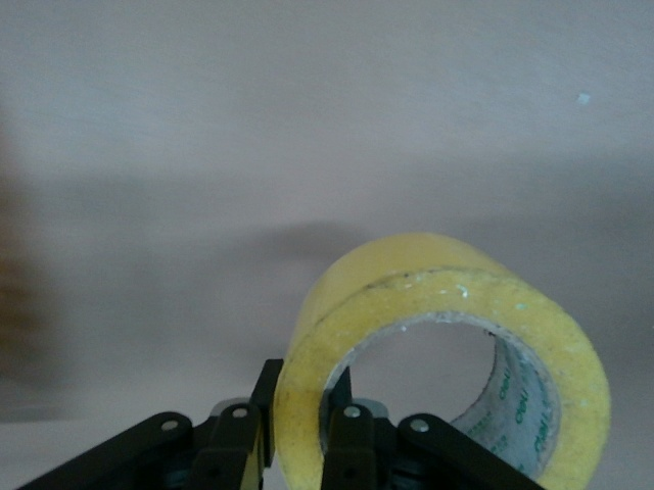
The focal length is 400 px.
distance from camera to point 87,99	251 mm.
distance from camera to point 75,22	239 mm.
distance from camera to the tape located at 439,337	295 mm.
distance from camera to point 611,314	292 mm.
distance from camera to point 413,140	259 mm.
